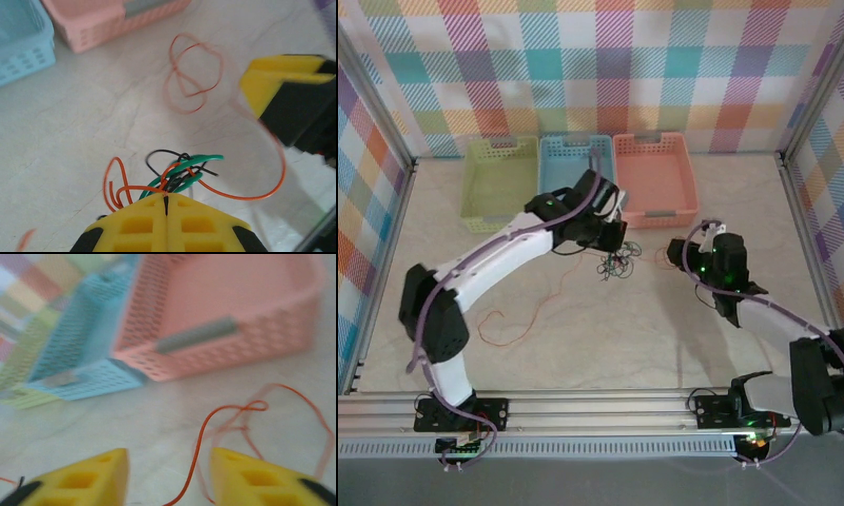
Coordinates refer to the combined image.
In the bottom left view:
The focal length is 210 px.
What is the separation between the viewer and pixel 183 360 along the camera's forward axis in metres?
0.24

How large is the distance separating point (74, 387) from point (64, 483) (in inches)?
11.35

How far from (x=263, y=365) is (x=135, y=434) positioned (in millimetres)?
180

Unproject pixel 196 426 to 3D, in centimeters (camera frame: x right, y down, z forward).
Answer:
(3.5, 5.2, 23.3)

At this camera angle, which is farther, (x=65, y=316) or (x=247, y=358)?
(x=65, y=316)

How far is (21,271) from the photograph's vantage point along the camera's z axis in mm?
532

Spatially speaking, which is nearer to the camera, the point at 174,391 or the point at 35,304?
the point at 174,391

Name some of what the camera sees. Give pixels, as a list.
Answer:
- orange strand (198,448)

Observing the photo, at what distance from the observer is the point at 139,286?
0.32m

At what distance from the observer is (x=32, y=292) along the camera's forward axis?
586 millimetres

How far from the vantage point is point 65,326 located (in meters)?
0.44

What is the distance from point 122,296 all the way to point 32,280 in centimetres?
26.9

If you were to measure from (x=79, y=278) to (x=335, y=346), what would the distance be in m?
0.55

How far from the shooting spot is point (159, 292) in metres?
0.36

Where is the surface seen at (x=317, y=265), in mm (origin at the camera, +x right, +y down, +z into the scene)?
(111, -85, 150)

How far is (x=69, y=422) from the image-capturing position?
1.231 ft

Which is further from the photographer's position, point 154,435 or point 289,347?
point 154,435

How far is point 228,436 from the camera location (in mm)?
209
